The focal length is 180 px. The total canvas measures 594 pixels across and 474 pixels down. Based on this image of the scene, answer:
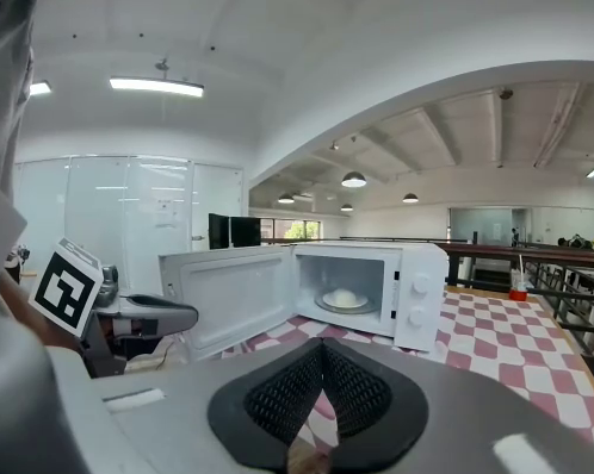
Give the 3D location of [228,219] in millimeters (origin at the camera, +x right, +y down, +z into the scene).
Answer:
(-705, -179, 1835)

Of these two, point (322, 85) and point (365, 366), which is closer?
point (365, 366)

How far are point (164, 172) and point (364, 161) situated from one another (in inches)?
168.18

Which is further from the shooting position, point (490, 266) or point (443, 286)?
point (490, 266)

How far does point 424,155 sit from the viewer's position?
355.5 centimetres

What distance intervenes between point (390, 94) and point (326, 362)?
1.725m

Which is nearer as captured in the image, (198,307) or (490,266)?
(198,307)

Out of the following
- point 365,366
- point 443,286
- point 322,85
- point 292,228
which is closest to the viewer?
point 365,366

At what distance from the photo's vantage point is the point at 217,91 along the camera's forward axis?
8.016 feet

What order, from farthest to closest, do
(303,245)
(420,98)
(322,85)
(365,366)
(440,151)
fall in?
1. (440,151)
2. (322,85)
3. (420,98)
4. (303,245)
5. (365,366)

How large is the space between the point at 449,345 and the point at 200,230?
3.405m

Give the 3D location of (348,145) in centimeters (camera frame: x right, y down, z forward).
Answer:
(109.5, -203.3, 365.2)

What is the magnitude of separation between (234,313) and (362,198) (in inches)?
219.04

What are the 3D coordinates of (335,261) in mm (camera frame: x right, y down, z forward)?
(170, 108, 777)

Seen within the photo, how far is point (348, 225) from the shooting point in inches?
215.15

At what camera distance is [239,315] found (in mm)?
447

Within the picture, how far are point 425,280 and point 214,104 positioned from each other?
3.859 m

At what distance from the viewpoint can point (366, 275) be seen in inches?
27.16

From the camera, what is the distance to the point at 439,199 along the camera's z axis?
3.887m

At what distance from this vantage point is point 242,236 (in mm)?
1952

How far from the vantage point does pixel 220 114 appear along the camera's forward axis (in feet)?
9.336

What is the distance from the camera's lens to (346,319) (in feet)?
1.565

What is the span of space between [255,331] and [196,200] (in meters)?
3.056
